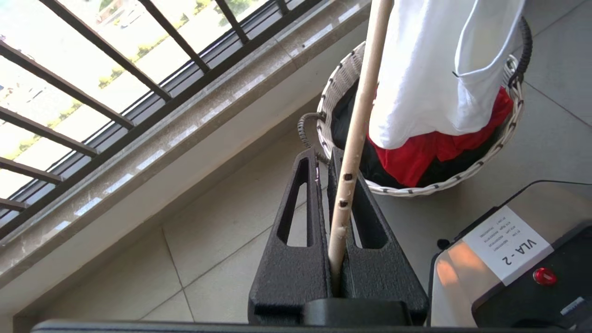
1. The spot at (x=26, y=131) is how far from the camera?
73.6 cm
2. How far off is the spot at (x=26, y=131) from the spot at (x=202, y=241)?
55.8 cm
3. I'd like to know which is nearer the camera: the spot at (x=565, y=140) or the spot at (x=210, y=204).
The spot at (x=565, y=140)
